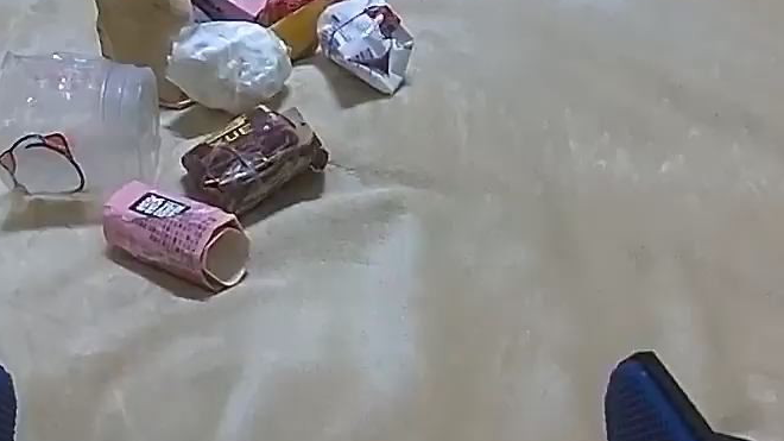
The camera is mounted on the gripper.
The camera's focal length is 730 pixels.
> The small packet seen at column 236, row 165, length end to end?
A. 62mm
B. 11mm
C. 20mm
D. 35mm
A.
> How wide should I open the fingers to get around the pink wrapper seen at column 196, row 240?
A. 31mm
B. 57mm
A.
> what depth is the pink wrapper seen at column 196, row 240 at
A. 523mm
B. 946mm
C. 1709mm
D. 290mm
D.
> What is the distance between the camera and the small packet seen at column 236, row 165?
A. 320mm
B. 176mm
A.
